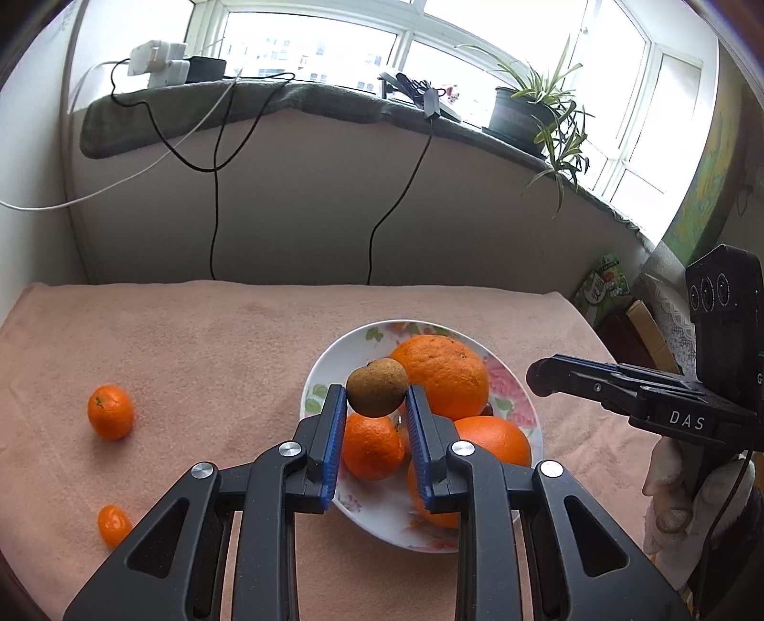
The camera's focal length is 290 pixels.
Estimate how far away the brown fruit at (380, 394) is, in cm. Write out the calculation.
Actual size ≈ 2.2 cm
Opposite edges: (366, 366), (390, 413)
Size in the image = √((390 - 366)² + (413 - 366)²) = 53 px
Distance from the camera = focal length × actual size / size in the image = 290 × 2.2 / 53 = 12.0 cm
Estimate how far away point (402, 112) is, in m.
0.313
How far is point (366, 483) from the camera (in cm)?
15.3
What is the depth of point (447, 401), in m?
0.168
